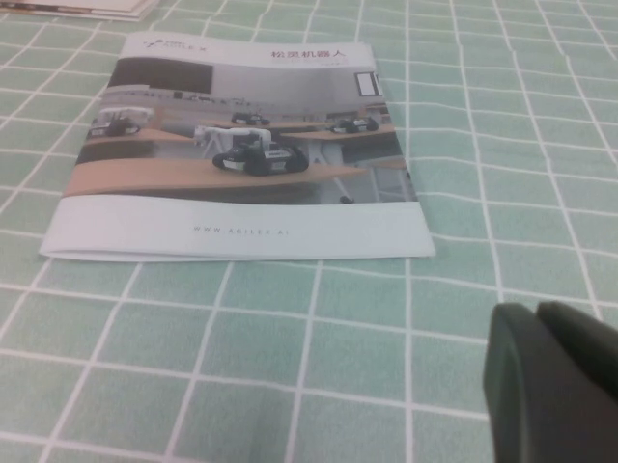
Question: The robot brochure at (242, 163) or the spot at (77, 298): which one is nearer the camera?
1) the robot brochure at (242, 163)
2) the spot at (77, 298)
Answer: 2) the spot at (77, 298)

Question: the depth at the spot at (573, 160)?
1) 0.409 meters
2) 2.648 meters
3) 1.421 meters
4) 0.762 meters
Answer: 1) 0.409 meters

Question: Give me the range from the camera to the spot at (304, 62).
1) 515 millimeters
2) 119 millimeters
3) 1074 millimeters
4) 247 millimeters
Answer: 1) 515 millimeters

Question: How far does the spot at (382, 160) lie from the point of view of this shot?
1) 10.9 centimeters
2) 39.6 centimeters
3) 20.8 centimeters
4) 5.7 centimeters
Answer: 2) 39.6 centimeters

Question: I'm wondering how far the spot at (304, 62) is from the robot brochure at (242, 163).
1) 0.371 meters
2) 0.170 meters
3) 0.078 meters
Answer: 2) 0.170 meters

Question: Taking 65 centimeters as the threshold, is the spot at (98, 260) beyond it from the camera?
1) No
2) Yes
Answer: 1) No

